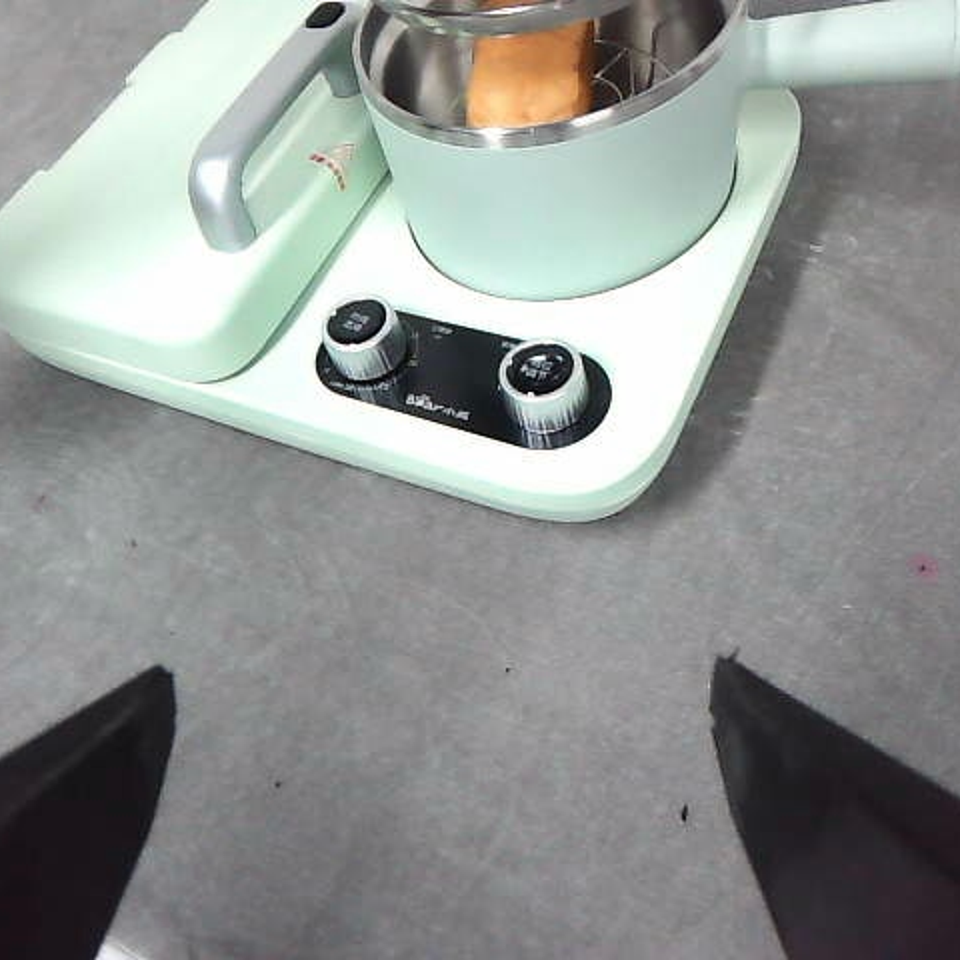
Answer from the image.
**What lateral and vertical jog brings the TCP onto the line toward the steamer at (569,189)? Answer in a sentence.**
Move the gripper 4.7 cm right and 5.0 cm up.

**Before approaching the potato at (531,71), how far must I move horizontally and vertically to be lined up? Answer in a sentence.**
I'd say 3.4 cm right and 9.2 cm up.

**Along the line the hand is pointing, how far ahead of the fingertips does the potato at (531,71) lie? Tell me briefly.**
Approx. 27.8 cm.

**How far ahead along the tool axis is the steamer at (569,189) from the TCP? Tell me briefly.**
25.1 cm forward.

